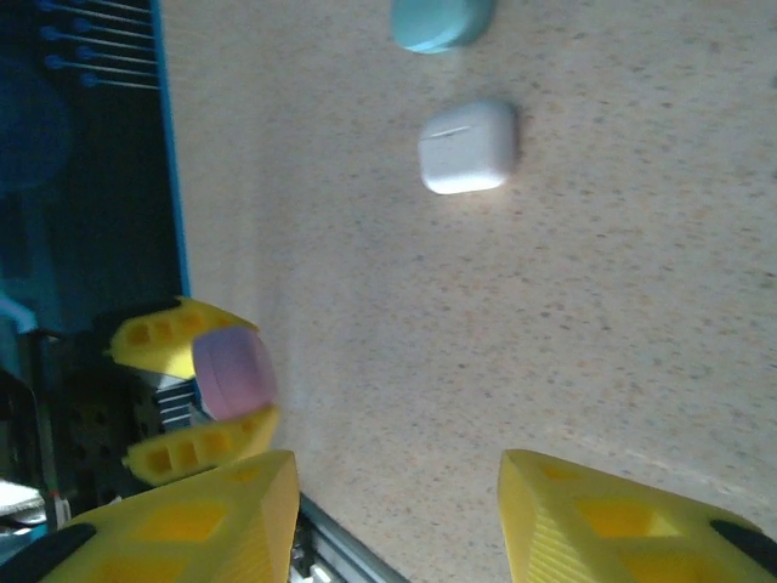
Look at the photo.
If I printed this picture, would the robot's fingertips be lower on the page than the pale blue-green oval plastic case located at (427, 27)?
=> yes
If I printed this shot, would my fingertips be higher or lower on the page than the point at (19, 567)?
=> higher
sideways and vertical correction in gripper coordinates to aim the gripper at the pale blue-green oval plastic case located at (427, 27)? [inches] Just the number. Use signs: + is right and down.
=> (+0.7, -3.5)
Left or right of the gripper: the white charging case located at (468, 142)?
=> right
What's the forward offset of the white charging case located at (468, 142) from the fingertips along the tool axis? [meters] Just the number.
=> 0.183
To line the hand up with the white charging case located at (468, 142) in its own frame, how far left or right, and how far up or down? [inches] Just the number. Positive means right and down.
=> (+1.5, -1.4)
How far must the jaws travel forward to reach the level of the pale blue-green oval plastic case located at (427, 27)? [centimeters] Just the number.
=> 21.5
